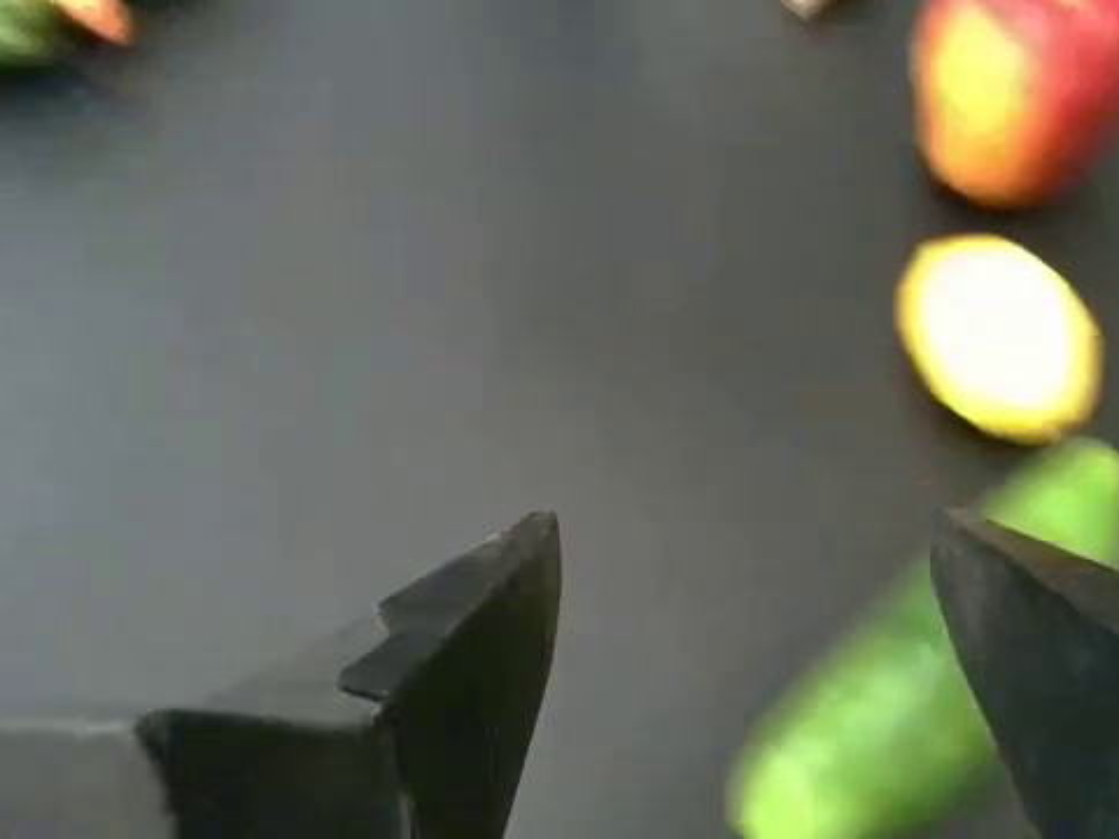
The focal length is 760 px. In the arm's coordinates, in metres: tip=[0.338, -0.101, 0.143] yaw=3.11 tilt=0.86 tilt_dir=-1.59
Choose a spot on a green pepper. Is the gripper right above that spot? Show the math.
Green pepper: at (868, 753)
Where the gripper would land: (720, 716)
Gap right in the image ≈ 0.036 m
Gap up in the image ≈ -0.015 m
Image right, in the arm's axes = (cos(yaw), sin(yaw)) = (cos(3.11), sin(3.11)) = (-1.000, 0.032)
Image up, in the arm's axes = (-sin(yaw), cos(yaw)) = (-0.032, -1.000)
Move = gap right × image right + gap up × image up = 0.036 × (-1.000, 0.032) + (-0.015) × (-0.032, -1.000) = (-0.036, 0.016) m
Target = tip + move = (0.338, -0.101) + (-0.036, 0.016) = (0.302, -0.085) m
Length of the move = √((-0.036)² + 0.016²) = 0.039 m
Lined up (within 0.02 m)? 0.039 ≥ 0.02, so no
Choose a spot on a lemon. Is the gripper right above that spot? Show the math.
Lemon: at (1003, 341)
Where the gripper would land: (720, 716)
Gap right in the image ≈ 0.092 m
Gap up in the image ≈ 0.105 m
Image right, in the arm's axes = (cos(yaw), sin(yaw)) = (cos(3.11), sin(3.11)) = (-1.000, 0.032)
Image up, in the arm's axes = (-sin(yaw), cos(yaw)) = (-0.032, -1.000)
Move = gap right × image right + gap up × image up = 0.092 × (-1.000, 0.032) + 0.105 × (-0.032, -1.000) = (-0.095, -0.102) m
Target = tip + move = (0.338, -0.101) + (-0.095, -0.102) = (0.243, -0.203) m
Length of the move = √((-0.095)² + (-0.102)²) = 0.139 m
Lined up (within 0.02 m)? 0.139 ≥ 0.02, so no
